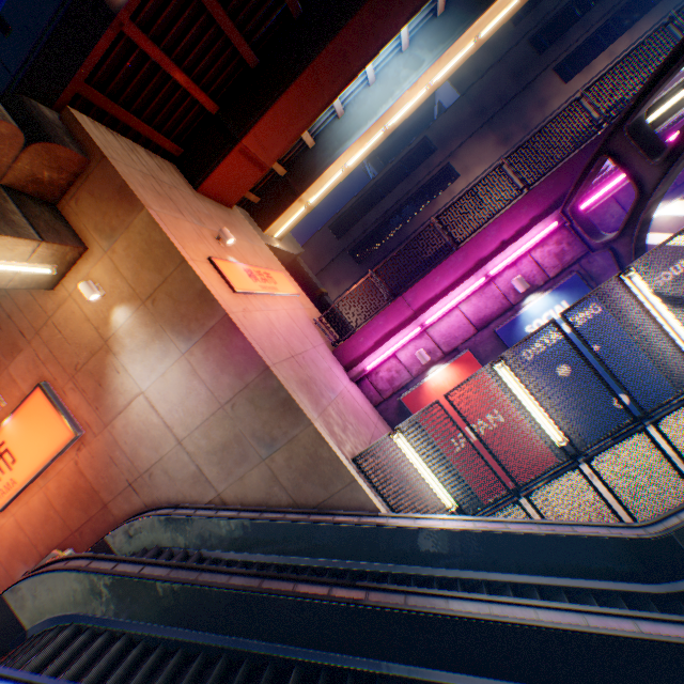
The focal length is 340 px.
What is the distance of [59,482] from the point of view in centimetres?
912

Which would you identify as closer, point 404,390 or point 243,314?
point 243,314

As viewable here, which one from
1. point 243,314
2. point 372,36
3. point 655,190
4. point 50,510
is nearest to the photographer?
point 655,190

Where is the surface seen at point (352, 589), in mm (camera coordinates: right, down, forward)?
(151, 3682, 5090)

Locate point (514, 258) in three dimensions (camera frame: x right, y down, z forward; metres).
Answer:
(4.90, -2.38, 9.70)

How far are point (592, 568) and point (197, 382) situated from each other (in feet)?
27.6

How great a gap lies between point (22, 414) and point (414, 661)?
10473 millimetres

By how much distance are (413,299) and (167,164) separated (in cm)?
871

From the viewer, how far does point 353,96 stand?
14.8 meters

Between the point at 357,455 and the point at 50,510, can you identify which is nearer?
the point at 357,455

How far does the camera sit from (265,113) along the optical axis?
1030 cm

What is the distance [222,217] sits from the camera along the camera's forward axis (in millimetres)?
11578

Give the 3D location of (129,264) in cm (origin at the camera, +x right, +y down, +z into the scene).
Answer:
(-488, -178, 786)

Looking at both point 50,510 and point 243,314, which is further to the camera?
point 50,510

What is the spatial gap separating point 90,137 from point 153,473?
26.1 feet

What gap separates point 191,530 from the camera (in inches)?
303

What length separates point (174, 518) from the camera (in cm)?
777

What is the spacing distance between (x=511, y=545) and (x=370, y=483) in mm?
2781

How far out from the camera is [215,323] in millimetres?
7535

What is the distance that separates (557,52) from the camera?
1034 inches

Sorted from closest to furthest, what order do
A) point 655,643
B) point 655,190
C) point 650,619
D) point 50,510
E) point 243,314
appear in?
1. point 655,643
2. point 650,619
3. point 655,190
4. point 243,314
5. point 50,510

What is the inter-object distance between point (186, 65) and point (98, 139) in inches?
132

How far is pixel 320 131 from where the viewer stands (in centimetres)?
1530
